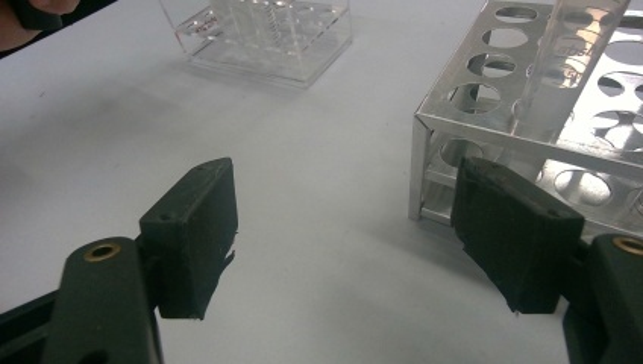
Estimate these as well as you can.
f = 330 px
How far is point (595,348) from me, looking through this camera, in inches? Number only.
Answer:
2.4
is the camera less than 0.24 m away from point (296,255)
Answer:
Yep
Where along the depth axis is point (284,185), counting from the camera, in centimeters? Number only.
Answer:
21.2
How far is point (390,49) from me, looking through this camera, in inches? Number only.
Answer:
11.6
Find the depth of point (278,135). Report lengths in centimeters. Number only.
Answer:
24.4
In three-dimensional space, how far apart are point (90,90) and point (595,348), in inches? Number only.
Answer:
16.3
